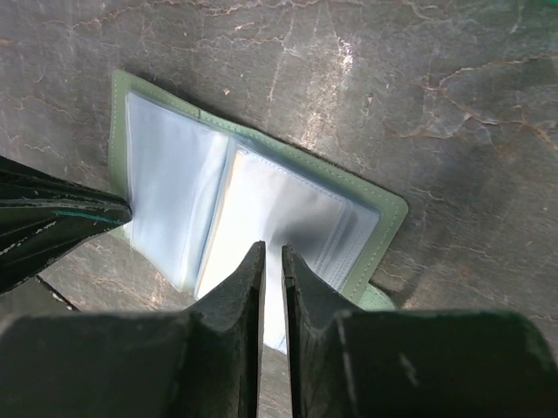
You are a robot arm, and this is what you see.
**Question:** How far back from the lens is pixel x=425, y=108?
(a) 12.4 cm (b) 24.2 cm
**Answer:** (a) 12.4 cm

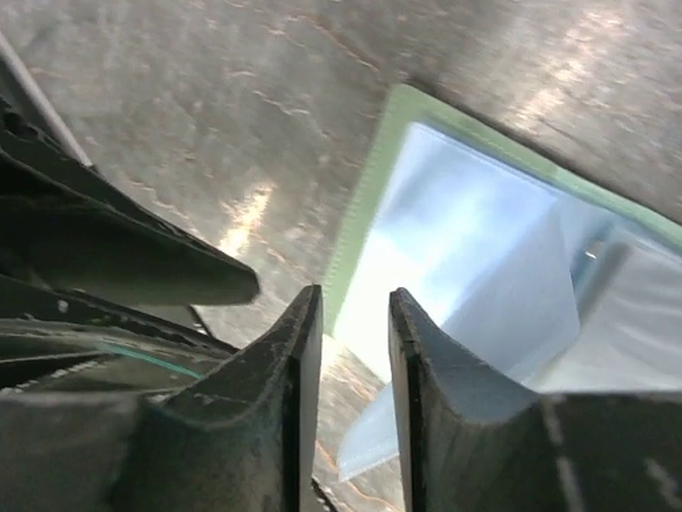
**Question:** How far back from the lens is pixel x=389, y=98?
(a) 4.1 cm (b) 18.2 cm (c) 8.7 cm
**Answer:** (b) 18.2 cm

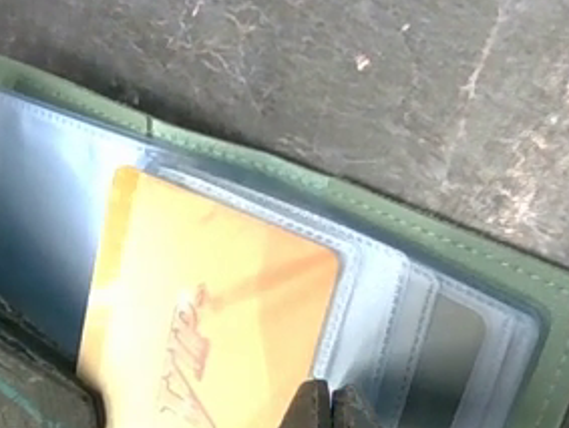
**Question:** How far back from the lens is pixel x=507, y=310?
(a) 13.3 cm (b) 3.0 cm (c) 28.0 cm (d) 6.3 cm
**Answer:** (a) 13.3 cm

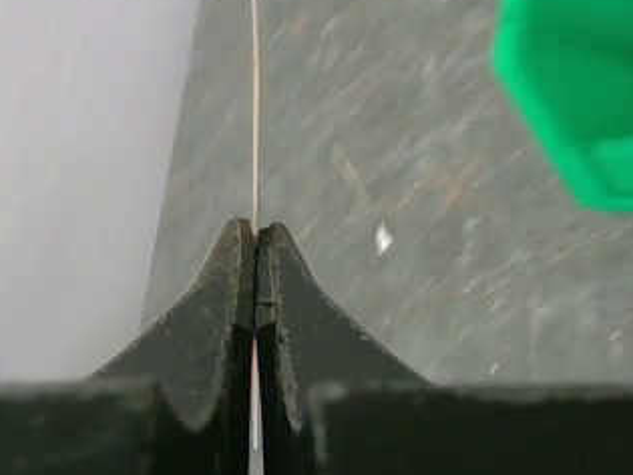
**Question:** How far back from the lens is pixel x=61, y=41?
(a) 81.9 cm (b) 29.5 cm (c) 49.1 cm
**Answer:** (a) 81.9 cm

